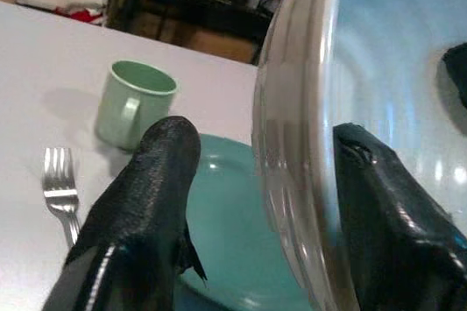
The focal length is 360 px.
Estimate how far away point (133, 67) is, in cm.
42.5
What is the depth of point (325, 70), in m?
0.073
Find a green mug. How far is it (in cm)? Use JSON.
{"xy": [133, 104], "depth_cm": 36.6}
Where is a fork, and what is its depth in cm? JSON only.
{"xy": [60, 181], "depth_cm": 31.4}
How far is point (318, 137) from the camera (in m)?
0.075
